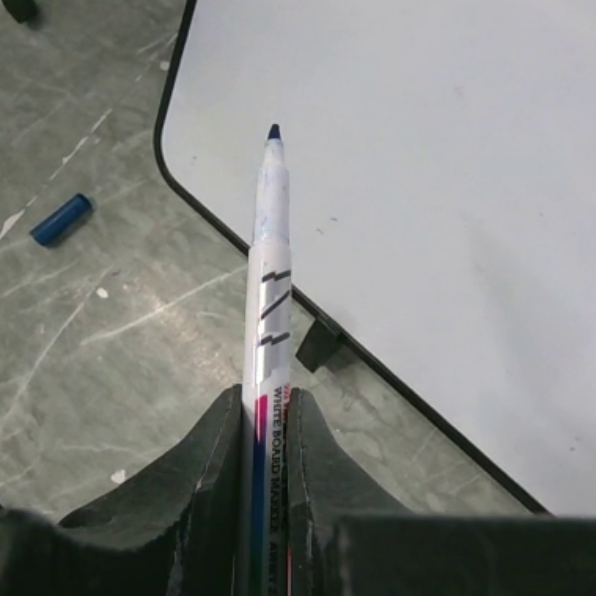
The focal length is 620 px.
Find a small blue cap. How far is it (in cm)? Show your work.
Location: (65, 217)
Endpoints: (36, 242), (87, 199)
Span in the image = sqrt((87 - 36)^2 + (242 - 199)^2) = 67 px
True span ≈ 4.1 cm
Depth = focal length * true span / span in the image = 620 * 4.1 / 67 = 37.9 cm
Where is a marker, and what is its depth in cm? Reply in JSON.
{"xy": [261, 555], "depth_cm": 11.1}
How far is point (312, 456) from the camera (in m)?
0.104
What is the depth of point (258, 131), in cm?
28.5
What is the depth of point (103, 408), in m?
0.354
